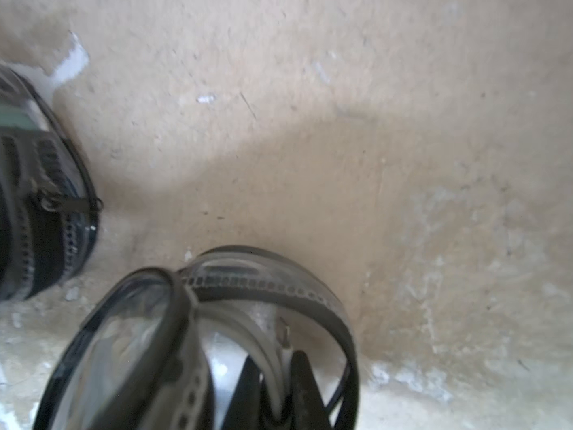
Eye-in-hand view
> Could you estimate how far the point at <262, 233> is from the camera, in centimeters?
10.8 centimeters
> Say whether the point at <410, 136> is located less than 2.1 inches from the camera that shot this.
no
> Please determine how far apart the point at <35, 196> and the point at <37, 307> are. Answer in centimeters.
7.0 centimeters
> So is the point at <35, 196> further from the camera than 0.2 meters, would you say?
no
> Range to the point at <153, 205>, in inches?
4.4 inches
